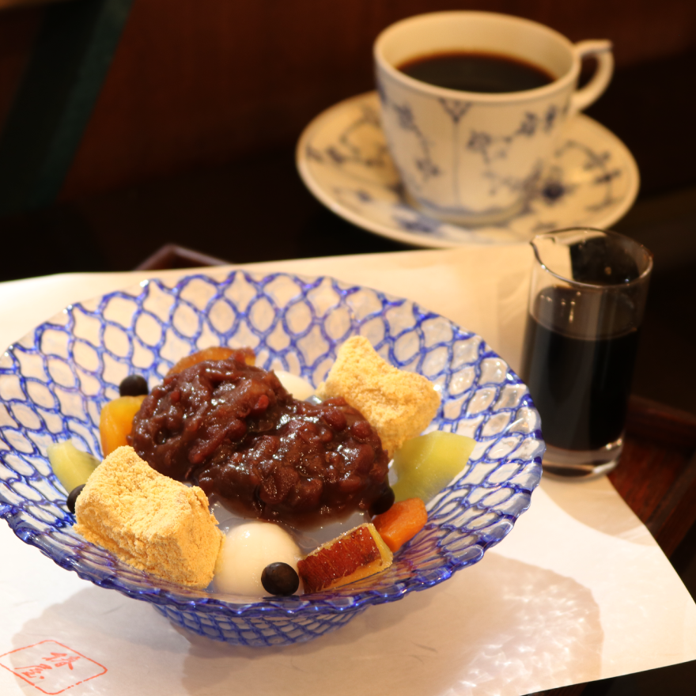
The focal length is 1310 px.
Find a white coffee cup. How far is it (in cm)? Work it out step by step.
Location: (474, 125)
Edges: (402, 175), (609, 42)
Apparent size = √((609 - 402)² + (175 - 42)²) = 246 px
True size ≈ 10.5 cm
Depth = focal length · true size / apparent size = 1310 · 10.5 / 246 = 55.9 cm
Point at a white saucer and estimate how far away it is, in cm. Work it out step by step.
Location: (387, 210)
Edges: (299, 170), (636, 194)
Apparent size = √((636 - 299)² + (194 - 170)²) = 338 px
True size ≈ 15.4 cm
Depth = focal length · true size / apparent size = 1310 · 15.4 / 338 = 59.7 cm
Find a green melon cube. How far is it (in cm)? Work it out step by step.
Location: (429, 463)
Edges: (394, 489), (470, 437)
Apparent size = √((470 - 394)² + (489 - 437)²) = 92 px
True size ≈ 2.7 cm
Depth = focal length · true size / apparent size = 1310 · 2.7 / 92 = 38.4 cm
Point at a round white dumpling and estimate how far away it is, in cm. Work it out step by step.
Location: (252, 557)
Edges: (215, 585), (286, 531)
Apparent size = √((286 - 215)² + (585 - 531)²) = 89 px
True size ≈ 2.5 cm
Depth = focal length · true size / apparent size = 1310 · 2.5 / 89 = 36.8 cm
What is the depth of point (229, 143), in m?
0.713
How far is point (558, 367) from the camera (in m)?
0.436
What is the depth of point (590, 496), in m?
0.436
